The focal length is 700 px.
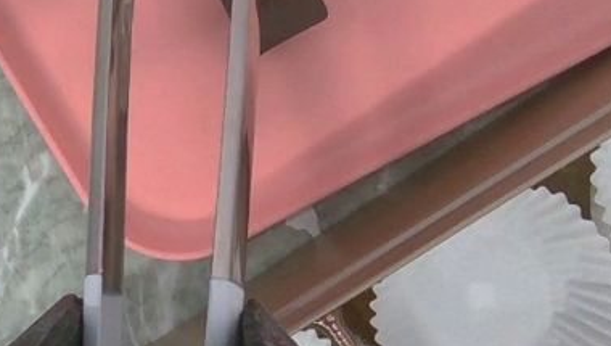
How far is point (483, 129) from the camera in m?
0.24

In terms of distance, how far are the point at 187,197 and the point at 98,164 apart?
0.339 feet

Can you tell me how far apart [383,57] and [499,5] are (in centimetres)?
3.8

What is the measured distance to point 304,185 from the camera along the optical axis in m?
0.23

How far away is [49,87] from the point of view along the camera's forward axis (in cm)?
22.2

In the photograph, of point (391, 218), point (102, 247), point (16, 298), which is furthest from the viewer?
point (16, 298)

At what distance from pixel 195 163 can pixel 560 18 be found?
0.406 ft

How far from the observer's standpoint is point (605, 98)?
0.20 m

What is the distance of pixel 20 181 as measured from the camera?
22.9cm

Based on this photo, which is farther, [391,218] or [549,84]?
[549,84]

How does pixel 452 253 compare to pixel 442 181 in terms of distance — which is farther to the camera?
pixel 452 253

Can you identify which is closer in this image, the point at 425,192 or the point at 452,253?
the point at 425,192

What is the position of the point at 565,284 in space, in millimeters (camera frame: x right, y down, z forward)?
(83, 37, 240)

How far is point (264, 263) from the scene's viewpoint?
9.58 inches

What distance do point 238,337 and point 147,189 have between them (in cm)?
11.8

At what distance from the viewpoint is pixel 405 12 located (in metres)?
0.23

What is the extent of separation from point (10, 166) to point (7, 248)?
0.03 meters

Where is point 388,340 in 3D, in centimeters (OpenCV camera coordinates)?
(2.6, 5.3, 22.3)

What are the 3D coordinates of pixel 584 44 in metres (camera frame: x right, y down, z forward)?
(0.084, -0.039, 0.233)

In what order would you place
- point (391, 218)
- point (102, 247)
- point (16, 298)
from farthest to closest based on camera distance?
point (16, 298), point (391, 218), point (102, 247)

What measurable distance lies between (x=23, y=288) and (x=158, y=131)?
0.250 ft

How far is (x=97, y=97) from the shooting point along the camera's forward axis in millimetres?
137

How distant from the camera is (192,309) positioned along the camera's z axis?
9.58 inches
